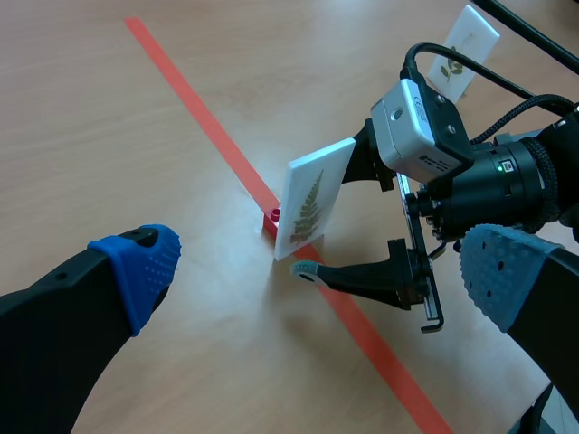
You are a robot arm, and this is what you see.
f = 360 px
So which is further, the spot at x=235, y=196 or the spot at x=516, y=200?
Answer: the spot at x=235, y=196
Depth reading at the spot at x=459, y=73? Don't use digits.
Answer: seventeen inches
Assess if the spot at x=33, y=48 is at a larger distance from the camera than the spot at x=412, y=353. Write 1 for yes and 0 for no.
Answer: 1
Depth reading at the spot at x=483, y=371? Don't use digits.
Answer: eleven inches
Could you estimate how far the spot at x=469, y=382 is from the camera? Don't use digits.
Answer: eleven inches
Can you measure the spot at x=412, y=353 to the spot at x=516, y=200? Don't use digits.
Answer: six inches
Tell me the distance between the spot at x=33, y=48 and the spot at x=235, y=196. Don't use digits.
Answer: twelve inches
